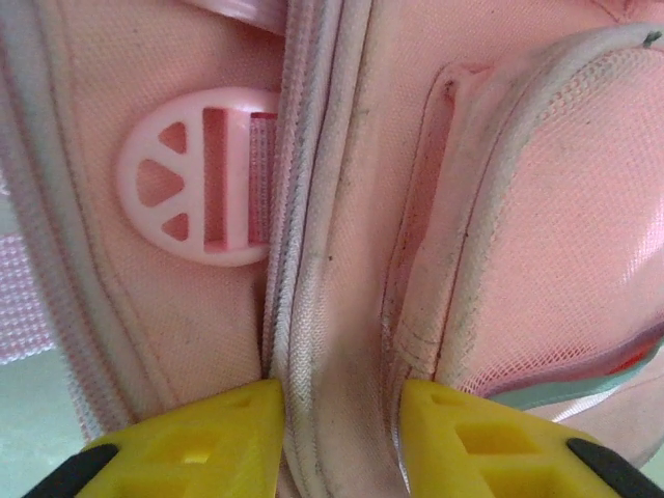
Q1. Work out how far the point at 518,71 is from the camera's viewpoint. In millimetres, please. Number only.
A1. 78

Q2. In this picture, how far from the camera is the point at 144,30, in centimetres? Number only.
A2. 6.3

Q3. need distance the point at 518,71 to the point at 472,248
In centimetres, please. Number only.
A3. 3.5

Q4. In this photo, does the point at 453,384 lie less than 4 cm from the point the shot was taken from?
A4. no

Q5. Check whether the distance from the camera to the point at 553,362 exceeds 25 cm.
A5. no

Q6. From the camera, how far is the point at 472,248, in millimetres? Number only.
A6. 80

